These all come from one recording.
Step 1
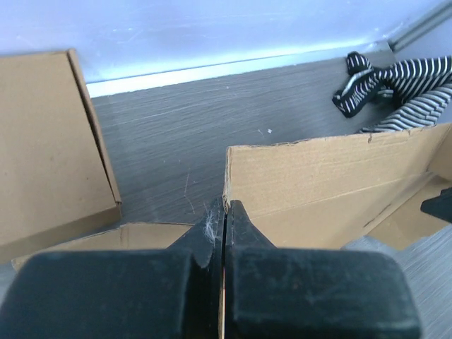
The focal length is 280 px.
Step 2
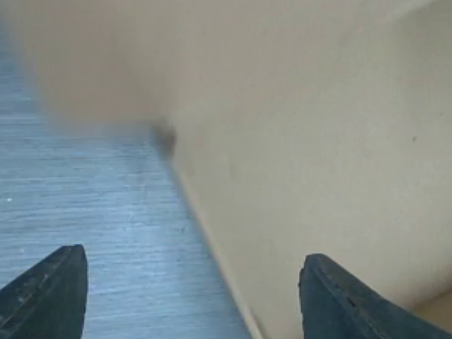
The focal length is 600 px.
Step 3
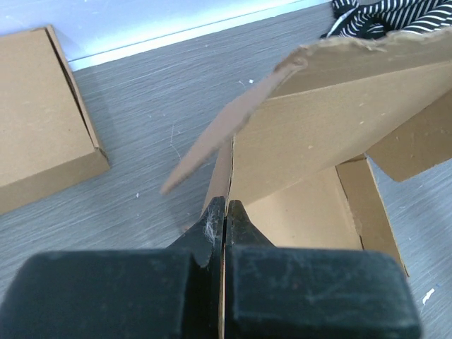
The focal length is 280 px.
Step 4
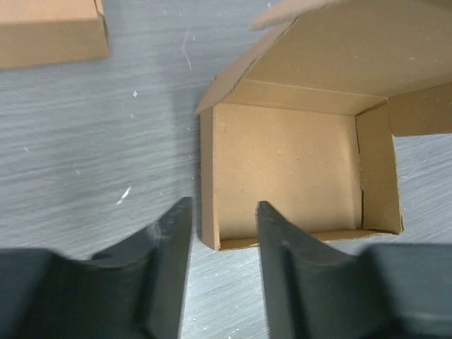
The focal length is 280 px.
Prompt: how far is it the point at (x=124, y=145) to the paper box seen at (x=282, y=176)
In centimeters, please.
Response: 21.0 cm

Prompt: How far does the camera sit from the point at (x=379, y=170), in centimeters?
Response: That's 39.2 cm.

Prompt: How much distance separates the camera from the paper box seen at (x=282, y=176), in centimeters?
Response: That's 38.3 cm.

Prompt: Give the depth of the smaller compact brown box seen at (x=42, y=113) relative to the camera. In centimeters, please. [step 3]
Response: That's 32.6 cm.

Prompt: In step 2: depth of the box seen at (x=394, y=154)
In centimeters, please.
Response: Estimated at 36.6 cm.

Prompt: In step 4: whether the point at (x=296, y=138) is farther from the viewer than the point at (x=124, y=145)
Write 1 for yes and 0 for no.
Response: 1

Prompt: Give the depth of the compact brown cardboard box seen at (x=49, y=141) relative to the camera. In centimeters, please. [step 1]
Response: 27.4 cm.

